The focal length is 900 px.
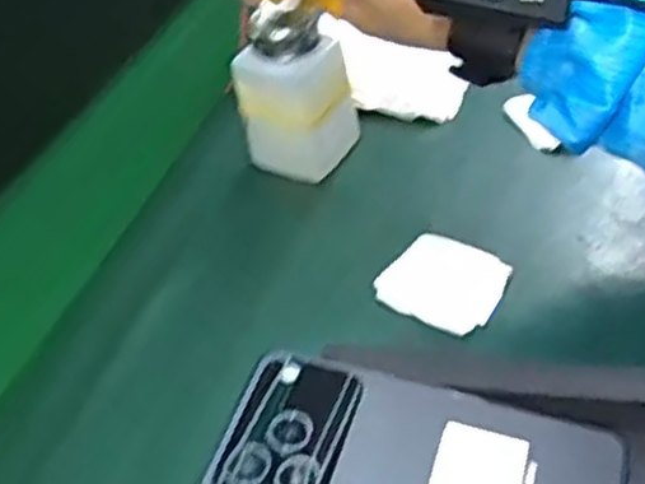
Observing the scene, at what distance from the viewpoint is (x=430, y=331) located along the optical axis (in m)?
0.461

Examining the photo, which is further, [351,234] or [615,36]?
[351,234]

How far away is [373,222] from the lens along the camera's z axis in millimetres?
538

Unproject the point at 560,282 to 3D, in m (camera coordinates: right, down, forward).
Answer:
(0.127, 0.022, 0.474)

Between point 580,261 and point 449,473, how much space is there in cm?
16.2

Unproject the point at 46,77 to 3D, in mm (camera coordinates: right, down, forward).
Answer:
(-350, -216, 1224)

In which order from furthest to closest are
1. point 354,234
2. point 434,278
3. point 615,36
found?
1. point 354,234
2. point 434,278
3. point 615,36

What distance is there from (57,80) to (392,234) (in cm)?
82.9

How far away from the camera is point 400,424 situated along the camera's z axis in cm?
38.4

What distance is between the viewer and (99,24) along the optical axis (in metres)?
1.244

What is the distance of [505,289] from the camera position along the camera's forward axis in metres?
0.469

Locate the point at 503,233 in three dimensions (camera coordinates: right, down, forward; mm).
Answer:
(99, -4, 490)

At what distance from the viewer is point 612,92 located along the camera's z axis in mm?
377

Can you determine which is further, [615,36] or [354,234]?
[354,234]

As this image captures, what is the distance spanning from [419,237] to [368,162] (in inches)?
3.74

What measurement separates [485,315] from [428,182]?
0.116 m

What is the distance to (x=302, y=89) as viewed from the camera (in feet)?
1.684

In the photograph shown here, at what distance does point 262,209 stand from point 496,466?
0.236 m

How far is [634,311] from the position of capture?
0.467 m

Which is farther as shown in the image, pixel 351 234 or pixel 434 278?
pixel 351 234

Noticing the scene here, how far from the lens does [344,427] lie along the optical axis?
0.382 metres

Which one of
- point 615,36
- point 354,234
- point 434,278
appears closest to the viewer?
point 615,36

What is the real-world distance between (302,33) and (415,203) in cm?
11.9
